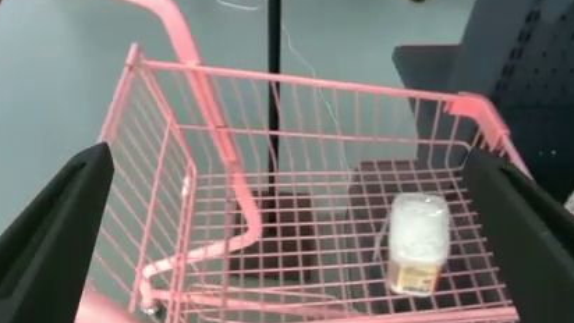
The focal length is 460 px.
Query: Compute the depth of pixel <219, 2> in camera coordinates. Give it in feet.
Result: about 7.2 feet
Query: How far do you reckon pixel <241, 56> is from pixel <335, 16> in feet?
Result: about 1.7 feet
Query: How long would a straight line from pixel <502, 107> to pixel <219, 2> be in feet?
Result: about 5.9 feet
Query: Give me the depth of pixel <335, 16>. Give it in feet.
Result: about 7.0 feet
